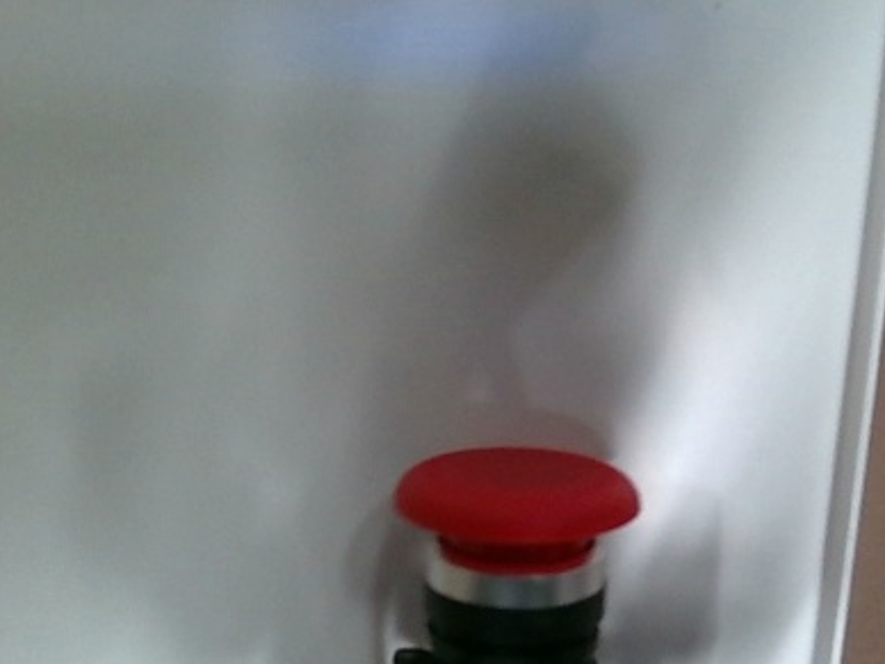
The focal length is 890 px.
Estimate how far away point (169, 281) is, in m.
0.16
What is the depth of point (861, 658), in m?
0.24
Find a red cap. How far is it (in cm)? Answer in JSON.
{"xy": [509, 509], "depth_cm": 12.8}
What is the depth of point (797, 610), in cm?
18.2
